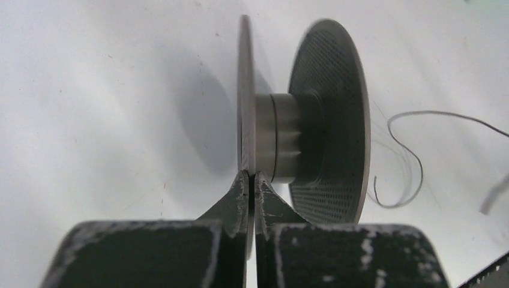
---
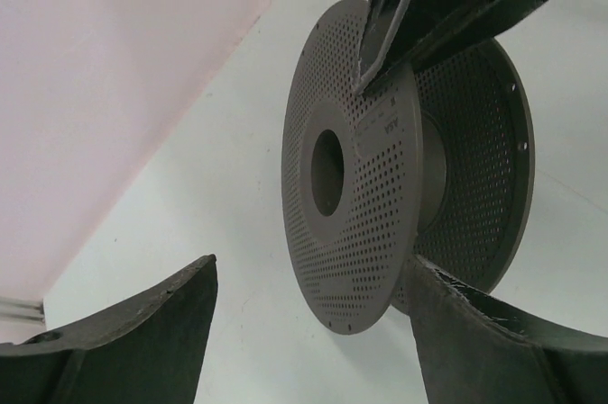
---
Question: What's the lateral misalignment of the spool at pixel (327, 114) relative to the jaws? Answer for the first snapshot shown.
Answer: Close to 5.1 cm to the right.

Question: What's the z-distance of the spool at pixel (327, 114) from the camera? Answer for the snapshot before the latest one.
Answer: 17.8 cm from the camera.

